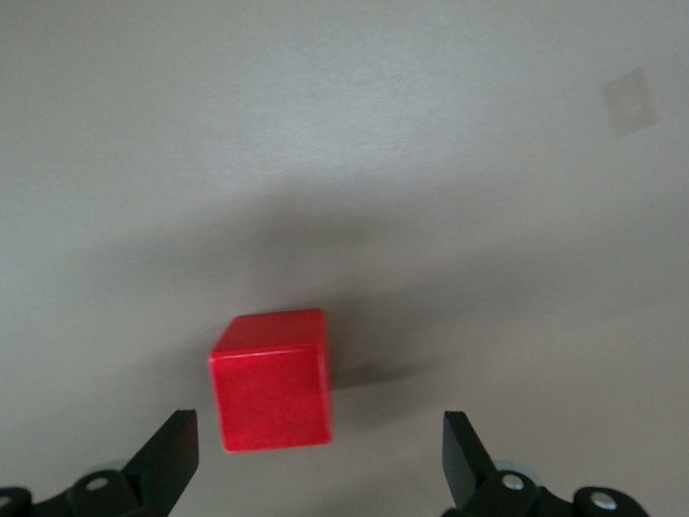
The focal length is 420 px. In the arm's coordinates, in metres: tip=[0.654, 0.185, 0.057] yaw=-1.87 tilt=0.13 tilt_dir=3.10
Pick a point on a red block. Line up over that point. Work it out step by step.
Red block: at (269, 360)
Spot straight below the gripper: (323, 384)
Offset right in the picture ≈ -0.025 m
Offset up in the picture ≈ 0.012 m
Picture right, in the arm's axes = (cos(yaw), sin(yaw)) = (cos(-1.87), sin(-1.87)) = (-0.295, -0.956)
Picture up, in the arm's axes = (-sin(yaw), cos(yaw)) = (0.956, -0.295)
Move = offset right * picture right + offset up * picture up = -0.025 * (-0.295, -0.956) + 0.012 * (0.956, -0.295) = (0.019, 0.020) m
Goal = tip + move = (0.654, 0.185) + (0.019, 0.020) = (0.673, 0.205) m
Length of the move = sqrt(0.019^2 + 0.020^2) = 0.028 m
Lined up before the move (within 0.02 m)? 0.028 >= 0.02, so no
